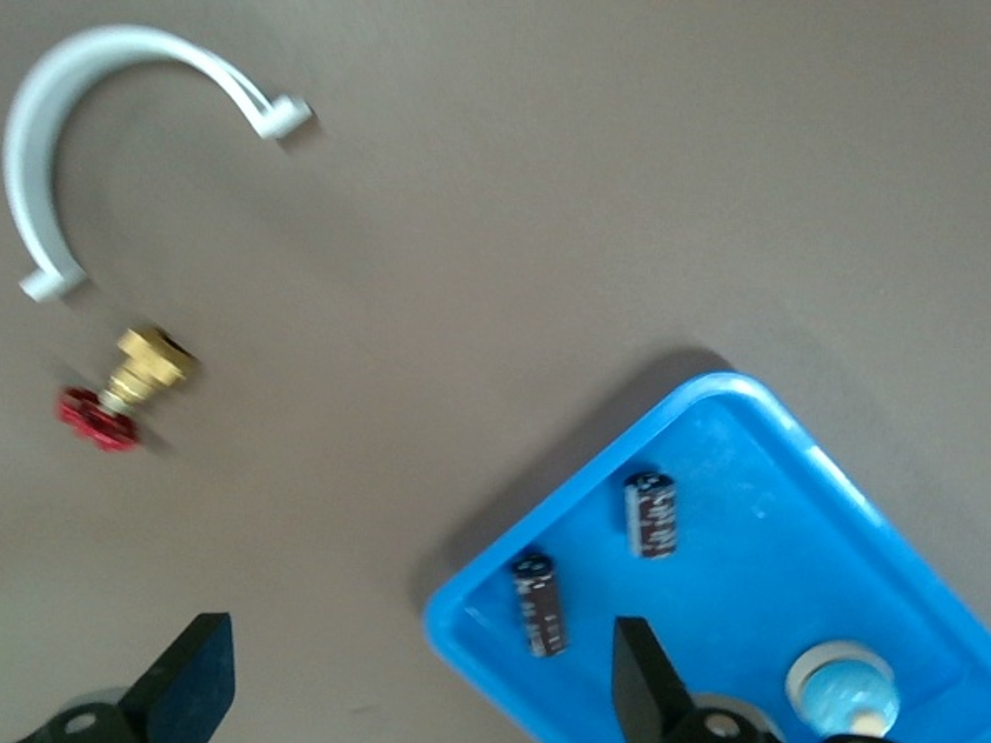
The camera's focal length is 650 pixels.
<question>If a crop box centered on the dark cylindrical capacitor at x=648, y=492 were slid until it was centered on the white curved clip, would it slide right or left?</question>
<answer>left</answer>
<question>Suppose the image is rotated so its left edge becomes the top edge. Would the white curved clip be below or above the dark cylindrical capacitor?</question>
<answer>above</answer>
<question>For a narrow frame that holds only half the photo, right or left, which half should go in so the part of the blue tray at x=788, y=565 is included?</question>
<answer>right</answer>
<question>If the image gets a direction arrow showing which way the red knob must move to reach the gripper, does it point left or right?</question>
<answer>right</answer>
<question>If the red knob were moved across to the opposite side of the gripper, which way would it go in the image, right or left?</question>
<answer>right</answer>
